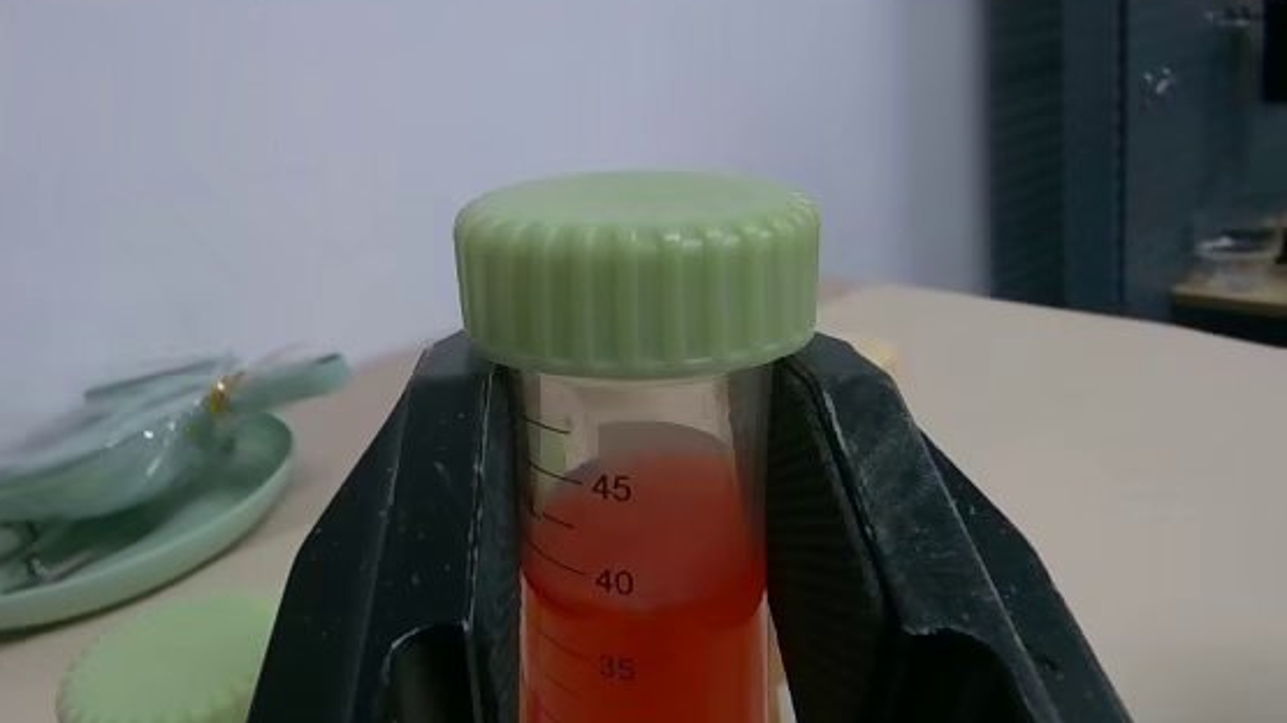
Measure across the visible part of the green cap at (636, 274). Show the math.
Real size ~ 3.0 cm
Endpoints: (460, 274), (817, 274)
Size in the image = 817 - 460 = 357 px
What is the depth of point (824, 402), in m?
0.07
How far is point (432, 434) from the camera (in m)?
0.07
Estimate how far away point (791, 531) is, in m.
0.08
